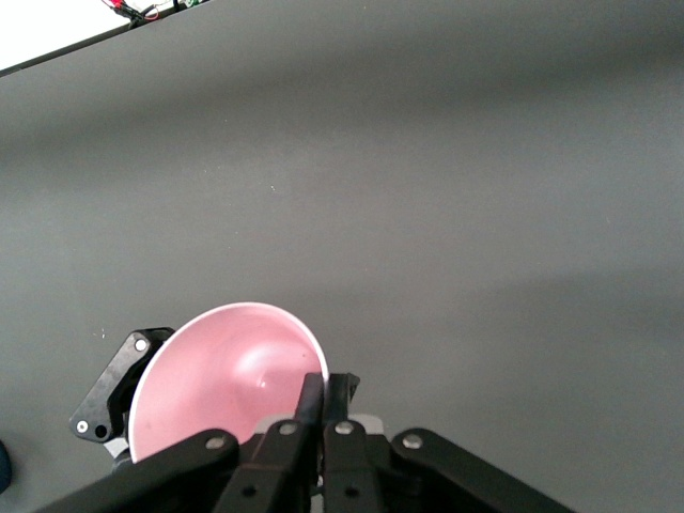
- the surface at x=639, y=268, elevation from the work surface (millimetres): 0
